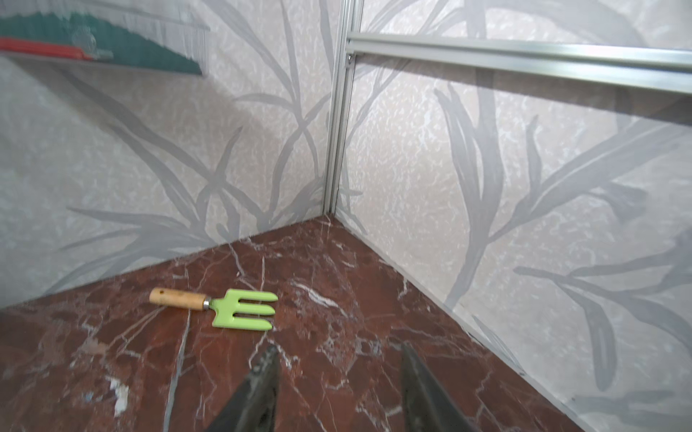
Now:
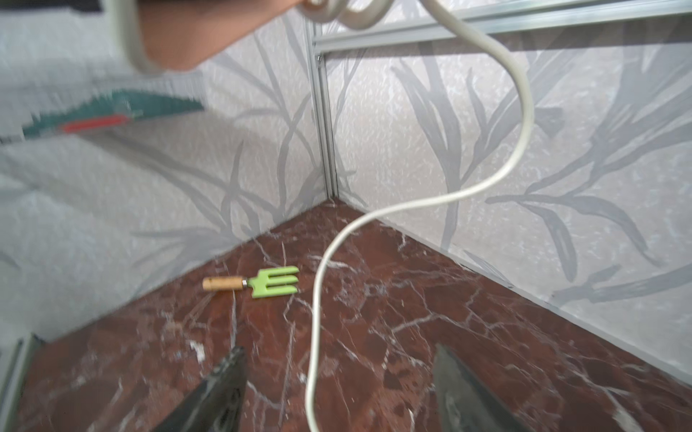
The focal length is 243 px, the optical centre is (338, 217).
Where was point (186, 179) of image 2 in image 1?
[160, 156]
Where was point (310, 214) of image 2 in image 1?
[301, 228]
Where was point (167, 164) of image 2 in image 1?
[138, 131]
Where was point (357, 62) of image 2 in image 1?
[394, 73]
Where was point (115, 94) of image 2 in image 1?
[75, 18]
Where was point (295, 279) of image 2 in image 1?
[272, 310]
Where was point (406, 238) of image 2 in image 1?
[407, 284]
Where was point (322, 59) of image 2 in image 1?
[353, 60]
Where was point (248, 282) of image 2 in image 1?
[211, 303]
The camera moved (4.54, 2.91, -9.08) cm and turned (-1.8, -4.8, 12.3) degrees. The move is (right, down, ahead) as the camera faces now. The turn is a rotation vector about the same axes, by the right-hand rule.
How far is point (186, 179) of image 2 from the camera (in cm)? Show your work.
In image 1: (160, 156)
Lens distortion: small
With the camera's turn undone = (160, 156) rotated by (1.8, 4.8, -12.3) degrees = (180, 187)
Shift in y = 187 - 179 = 8 px, too small to triangulate
Depth by eye ~ 54.3 cm
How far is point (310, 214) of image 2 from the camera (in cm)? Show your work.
In image 1: (301, 228)
Lens distortion: small
With the camera's turn undone = (301, 228) rotated by (1.8, 4.8, -12.3) degrees = (324, 226)
Shift in x = 324 - 310 = 14 px
Pixels from centre = 324 - 338 = -14 px
Depth = (focal length * move right - pixels from centre * move ahead) / shift = (243 * 4.54 - (-14) * (-9.08)) / 14 = (1103.22 - 127.12) / 14 = 976.1 / 14 = 69.7 cm
